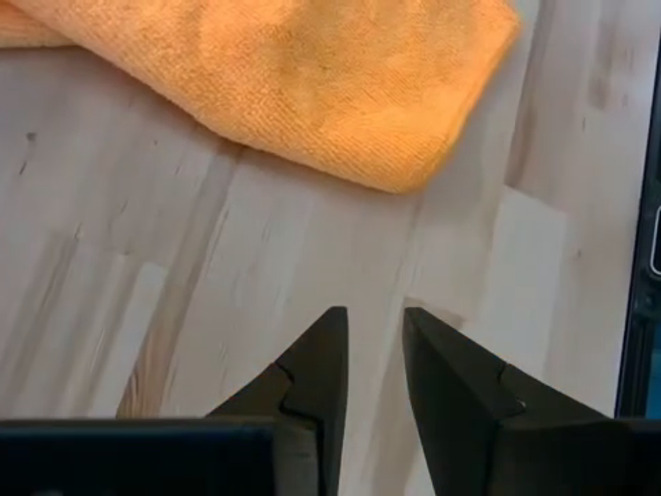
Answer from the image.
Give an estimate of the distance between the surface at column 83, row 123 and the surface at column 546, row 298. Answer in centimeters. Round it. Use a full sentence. The segment joining the surface at column 83, row 123 and the surface at column 546, row 298 has a length of 22 cm.
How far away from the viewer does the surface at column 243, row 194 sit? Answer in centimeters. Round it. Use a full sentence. The range from the camera to the surface at column 243, row 194 is 18 cm.
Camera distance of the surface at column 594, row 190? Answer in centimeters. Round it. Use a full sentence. Looking through the camera, the surface at column 594, row 190 is about 24 cm away.
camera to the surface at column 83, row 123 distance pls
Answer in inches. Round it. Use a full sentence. From the viewpoint of this photo, the surface at column 83, row 123 is 6 in away.
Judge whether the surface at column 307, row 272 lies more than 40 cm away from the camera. No
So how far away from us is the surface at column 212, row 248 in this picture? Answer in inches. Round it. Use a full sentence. The depth of the surface at column 212, row 248 is 7 in.
